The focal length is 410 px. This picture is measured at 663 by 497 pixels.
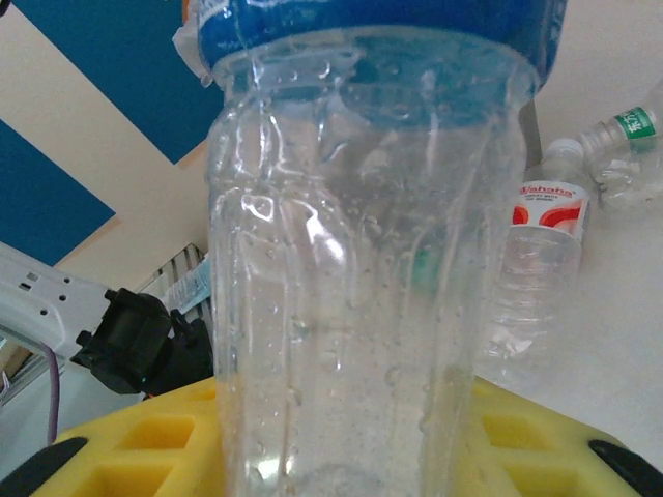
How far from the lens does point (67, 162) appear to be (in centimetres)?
59.2

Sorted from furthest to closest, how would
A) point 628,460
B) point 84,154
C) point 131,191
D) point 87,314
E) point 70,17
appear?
point 131,191, point 84,154, point 70,17, point 87,314, point 628,460

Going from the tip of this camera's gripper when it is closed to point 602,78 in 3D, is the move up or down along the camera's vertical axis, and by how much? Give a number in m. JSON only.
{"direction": "up", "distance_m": 0.226}

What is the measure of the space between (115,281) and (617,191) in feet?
2.394

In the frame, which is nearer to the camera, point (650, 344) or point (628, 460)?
point (628, 460)

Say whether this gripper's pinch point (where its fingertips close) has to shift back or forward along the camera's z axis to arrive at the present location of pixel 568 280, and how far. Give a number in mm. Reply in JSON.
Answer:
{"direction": "forward", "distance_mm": 211}

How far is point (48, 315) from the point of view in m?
0.350

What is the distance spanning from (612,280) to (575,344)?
61 millimetres

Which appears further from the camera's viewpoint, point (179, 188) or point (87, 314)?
point (179, 188)

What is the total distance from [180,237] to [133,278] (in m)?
0.113

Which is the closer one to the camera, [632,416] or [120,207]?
[632,416]

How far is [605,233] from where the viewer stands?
33.4cm

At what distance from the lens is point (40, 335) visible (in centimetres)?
35.0

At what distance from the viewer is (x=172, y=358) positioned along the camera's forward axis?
438mm

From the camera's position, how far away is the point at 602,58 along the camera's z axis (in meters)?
0.475

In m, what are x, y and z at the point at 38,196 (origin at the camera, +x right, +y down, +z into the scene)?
(-0.431, -0.078, 0.598)

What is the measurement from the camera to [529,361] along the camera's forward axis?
0.847 ft

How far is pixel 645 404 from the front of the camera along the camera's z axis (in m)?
0.250

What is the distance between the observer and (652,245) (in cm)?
30.8

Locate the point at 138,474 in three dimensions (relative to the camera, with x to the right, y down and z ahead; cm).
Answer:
(-2.6, 3.1, 5.5)

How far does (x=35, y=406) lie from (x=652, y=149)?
0.871 meters

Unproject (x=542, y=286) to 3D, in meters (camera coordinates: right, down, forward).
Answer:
(0.154, 0.027, 0.293)

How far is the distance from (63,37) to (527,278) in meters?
0.615

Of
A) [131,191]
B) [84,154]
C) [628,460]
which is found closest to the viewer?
[628,460]

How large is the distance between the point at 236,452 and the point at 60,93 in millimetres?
649

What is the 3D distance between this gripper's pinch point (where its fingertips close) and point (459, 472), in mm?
40

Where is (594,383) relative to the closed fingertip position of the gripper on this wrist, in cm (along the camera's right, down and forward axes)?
(17.7, 5.7, 17.7)
